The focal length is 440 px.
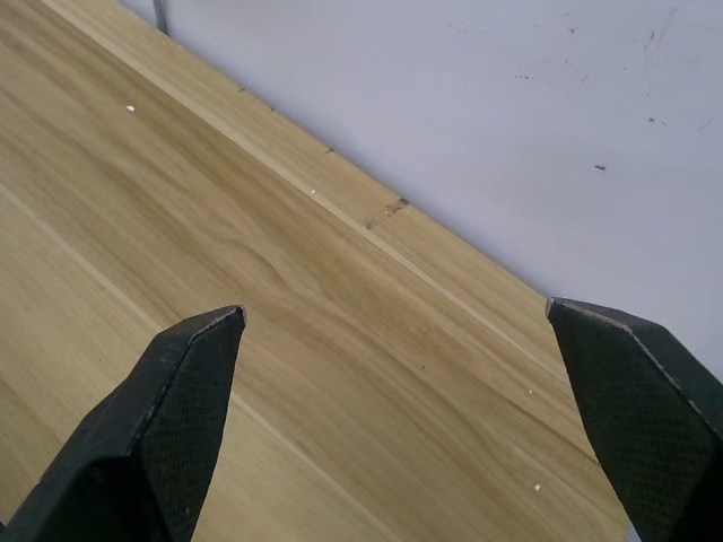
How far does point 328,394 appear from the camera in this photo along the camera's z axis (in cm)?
24.3

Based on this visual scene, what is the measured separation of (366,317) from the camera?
0.273m

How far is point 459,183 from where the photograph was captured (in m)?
0.330

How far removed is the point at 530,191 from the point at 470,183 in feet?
0.146

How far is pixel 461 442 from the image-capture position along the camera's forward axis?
24.5cm

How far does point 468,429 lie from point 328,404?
82 mm

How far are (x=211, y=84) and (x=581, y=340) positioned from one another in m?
0.362

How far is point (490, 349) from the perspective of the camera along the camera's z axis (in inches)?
11.10

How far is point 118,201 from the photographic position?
0.916 ft

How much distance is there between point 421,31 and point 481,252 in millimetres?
169

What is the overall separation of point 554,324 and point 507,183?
224 millimetres

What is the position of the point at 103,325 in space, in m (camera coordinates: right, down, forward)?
(-0.139, 0.030, 0.234)

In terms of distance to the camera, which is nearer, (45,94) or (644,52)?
(644,52)

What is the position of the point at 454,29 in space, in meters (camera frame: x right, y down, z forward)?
(0.057, -0.146, 0.264)

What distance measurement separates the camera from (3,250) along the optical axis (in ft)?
0.801

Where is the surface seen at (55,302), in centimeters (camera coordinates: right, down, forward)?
(-16.6, 1.7, 23.5)

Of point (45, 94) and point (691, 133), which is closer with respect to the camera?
point (691, 133)

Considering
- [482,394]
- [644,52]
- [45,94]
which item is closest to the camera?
[644,52]

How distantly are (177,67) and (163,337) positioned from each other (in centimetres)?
35.9

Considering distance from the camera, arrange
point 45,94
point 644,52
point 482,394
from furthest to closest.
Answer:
point 45,94, point 482,394, point 644,52

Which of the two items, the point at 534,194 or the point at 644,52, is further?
the point at 534,194

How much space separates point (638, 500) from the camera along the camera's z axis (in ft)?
0.227

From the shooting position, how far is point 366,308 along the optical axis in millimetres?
277
